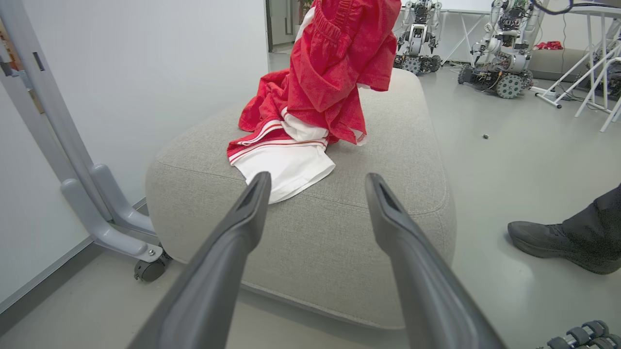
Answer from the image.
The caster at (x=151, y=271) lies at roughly 54.9 cm from the camera.
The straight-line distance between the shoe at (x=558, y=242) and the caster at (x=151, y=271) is 107.3 cm.
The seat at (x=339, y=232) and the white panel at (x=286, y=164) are 12.2 cm apart.
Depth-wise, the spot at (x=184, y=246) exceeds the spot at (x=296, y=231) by 10.1 cm.
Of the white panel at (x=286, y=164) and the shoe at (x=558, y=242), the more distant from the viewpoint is the shoe.
